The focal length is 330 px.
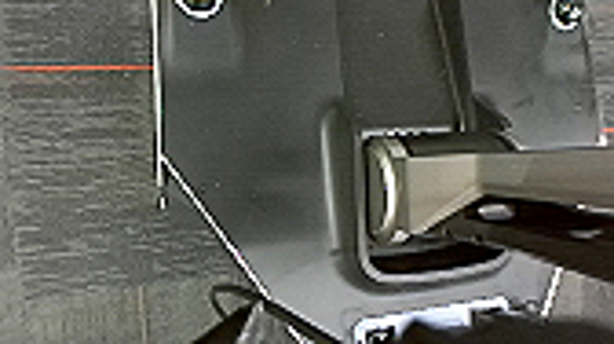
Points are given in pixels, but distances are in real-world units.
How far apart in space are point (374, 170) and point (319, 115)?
0.343ft

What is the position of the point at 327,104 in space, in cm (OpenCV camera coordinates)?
(3.2, -10.0, 42.6)

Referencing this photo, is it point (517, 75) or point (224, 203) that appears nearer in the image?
point (224, 203)

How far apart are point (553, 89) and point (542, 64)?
4.3 centimetres

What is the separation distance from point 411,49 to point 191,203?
15.42 inches

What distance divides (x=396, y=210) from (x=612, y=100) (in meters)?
0.97

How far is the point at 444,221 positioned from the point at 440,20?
367mm

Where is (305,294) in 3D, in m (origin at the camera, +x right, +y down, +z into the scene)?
(0.003, 0.139, 0.402)

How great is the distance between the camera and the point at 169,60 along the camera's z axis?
0.39m

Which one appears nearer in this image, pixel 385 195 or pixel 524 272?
pixel 385 195

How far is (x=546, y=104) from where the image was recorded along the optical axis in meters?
0.50

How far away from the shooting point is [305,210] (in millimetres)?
410

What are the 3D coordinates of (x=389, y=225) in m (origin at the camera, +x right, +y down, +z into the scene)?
(0.095, 0.048, 0.361)

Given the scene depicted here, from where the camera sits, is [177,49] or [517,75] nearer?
[177,49]

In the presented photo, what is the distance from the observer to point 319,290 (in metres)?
0.41

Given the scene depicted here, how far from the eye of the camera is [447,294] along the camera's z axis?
443 mm

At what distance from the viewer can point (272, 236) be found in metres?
0.40

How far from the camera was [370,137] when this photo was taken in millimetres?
389

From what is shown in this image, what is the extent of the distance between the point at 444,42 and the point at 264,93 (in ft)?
1.01

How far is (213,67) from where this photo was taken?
15.66 inches

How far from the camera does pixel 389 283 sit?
1.398 ft
